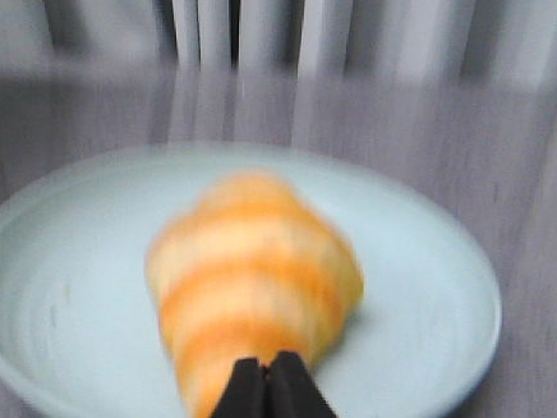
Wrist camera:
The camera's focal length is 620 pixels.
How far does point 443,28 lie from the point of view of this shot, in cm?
59.6 cm or so.
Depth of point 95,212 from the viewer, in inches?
Roughly 11.7 in from the viewpoint.
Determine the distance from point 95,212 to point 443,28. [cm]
Just about 41.9 cm.
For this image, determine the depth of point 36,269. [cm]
25.8 cm from the camera.
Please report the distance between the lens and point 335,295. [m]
About 0.227 m from the camera.
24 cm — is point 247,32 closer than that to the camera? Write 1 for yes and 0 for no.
0
